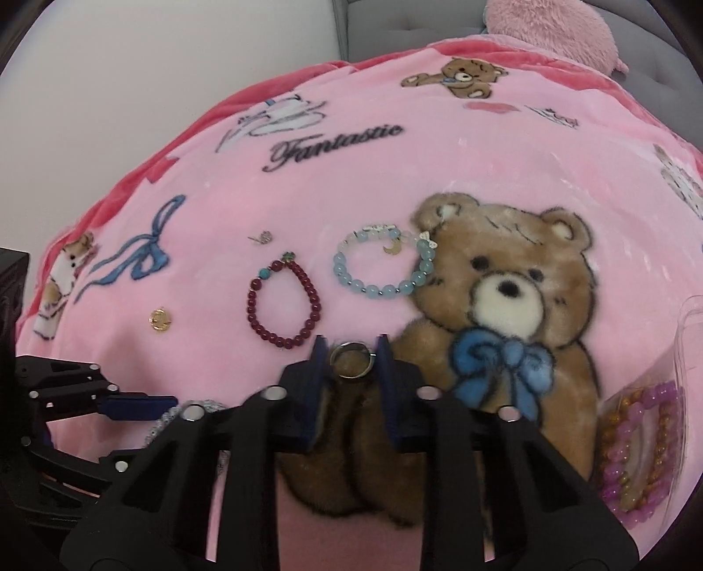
Of the spot at pixel (361, 487) and the spot at pixel (186, 482), the one in front from the camera's view is the spot at pixel (186, 482).
Between the spot at pixel (525, 247) and the spot at pixel (383, 83), the greater distance from the camera belongs to the spot at pixel (383, 83).
The scene depth at the spot at pixel (159, 132) is five hundred seventy-eight millimetres.
Measured point to point, the spot at pixel (383, 83) and the spot at pixel (274, 71) are five hundred seventy-two millimetres apart.
The image puts the spot at pixel (455, 194) at a depth of one hundred ninety-four millimetres.
